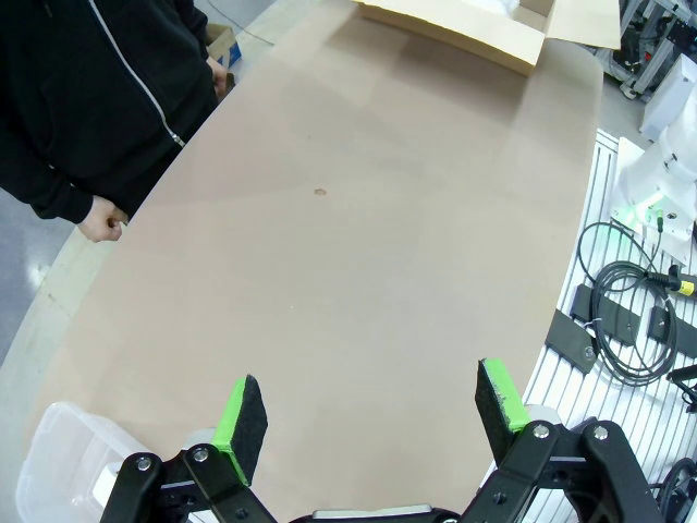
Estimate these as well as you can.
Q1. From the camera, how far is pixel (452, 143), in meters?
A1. 0.558 m

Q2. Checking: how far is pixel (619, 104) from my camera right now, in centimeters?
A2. 171.8 cm

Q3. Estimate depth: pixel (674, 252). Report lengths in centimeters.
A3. 61.9 cm

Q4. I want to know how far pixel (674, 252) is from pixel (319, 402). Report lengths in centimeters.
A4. 75.9 cm

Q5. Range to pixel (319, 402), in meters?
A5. 0.446 m

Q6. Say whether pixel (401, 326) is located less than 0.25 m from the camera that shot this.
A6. No

